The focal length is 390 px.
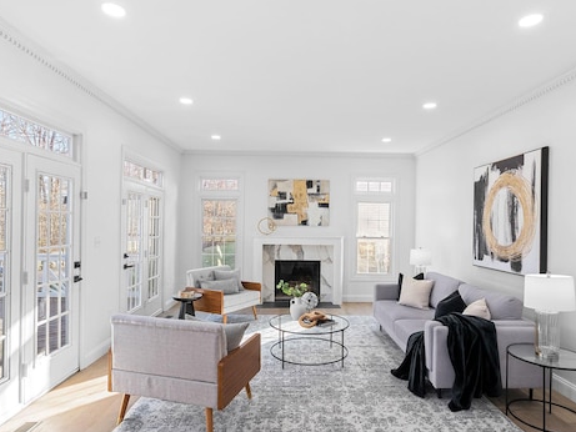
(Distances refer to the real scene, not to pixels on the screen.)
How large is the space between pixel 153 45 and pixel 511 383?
3832mm

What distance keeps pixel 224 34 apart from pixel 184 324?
201 centimetres

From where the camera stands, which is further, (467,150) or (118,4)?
(467,150)

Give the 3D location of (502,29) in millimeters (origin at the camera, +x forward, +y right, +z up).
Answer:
(2583, 1430, 1241)

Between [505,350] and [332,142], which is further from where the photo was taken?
[332,142]

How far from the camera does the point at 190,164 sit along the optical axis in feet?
23.1

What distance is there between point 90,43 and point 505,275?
435 centimetres

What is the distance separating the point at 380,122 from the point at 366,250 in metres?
2.78

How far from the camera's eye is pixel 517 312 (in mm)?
3389

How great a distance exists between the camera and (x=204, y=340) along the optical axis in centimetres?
258

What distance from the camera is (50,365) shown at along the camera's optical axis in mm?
3395

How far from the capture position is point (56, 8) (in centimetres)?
251

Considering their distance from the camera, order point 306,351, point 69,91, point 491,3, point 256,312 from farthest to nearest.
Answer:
point 256,312
point 306,351
point 69,91
point 491,3

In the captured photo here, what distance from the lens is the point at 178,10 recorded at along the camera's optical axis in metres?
2.48

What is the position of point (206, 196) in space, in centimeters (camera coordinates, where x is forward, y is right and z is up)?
(705, -144, 34)

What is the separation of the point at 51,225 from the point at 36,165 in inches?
20.9

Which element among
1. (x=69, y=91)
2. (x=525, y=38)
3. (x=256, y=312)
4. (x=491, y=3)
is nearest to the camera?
(x=491, y=3)

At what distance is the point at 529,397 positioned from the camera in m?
3.22

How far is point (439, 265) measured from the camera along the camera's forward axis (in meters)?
5.83

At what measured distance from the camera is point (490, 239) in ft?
14.1

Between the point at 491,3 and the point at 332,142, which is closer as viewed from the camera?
the point at 491,3

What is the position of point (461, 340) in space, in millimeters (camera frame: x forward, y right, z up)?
(3038, 1375, -984)

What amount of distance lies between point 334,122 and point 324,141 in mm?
1053
